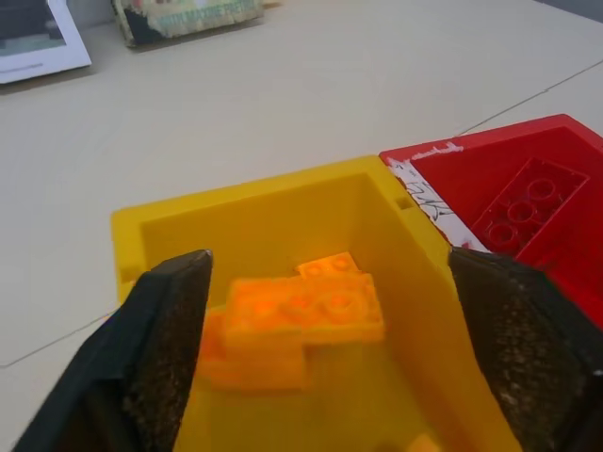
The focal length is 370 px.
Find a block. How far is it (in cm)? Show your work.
Pixel: (335, 264)
Edge pixels: (296, 269), (354, 261)
Apparent span = √((354 - 296)² + (269 - 261)²) = 59 px
True span ≈ 3.0 cm
Depth = focal length · true span / apparent span = 370 · 3.0 / 59 = 18.8 cm
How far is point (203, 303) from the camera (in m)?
0.095
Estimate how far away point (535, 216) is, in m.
0.193
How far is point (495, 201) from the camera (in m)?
0.204
